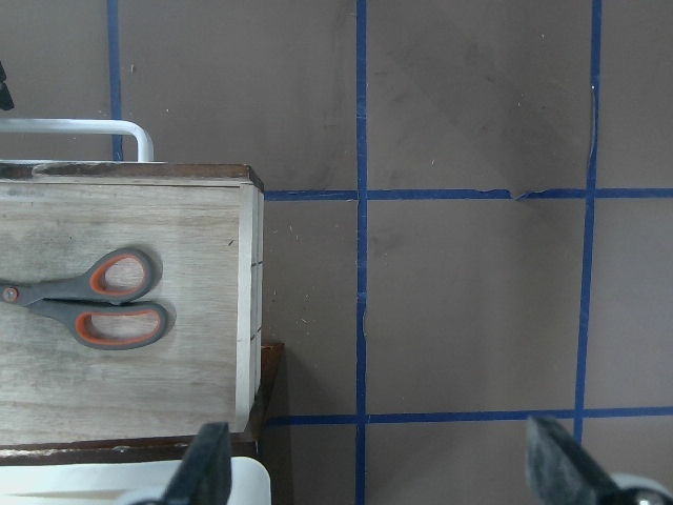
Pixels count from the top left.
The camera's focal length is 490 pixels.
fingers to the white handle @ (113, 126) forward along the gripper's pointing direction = 20.3 centimetres
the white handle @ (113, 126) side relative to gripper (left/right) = left
